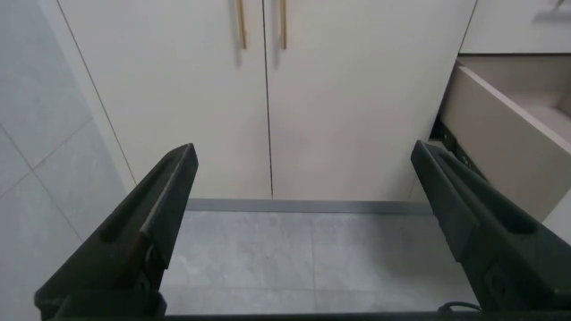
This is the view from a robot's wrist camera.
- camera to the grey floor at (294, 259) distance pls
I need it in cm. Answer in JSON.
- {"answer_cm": 84.6}
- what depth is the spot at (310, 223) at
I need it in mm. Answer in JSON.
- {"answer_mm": 946}
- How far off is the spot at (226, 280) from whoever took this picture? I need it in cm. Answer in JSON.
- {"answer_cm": 79.3}
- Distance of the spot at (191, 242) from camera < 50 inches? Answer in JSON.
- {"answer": true}
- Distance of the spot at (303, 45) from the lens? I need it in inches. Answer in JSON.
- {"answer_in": 24.1}
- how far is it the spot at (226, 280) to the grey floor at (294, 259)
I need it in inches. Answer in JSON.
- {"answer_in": 7.8}
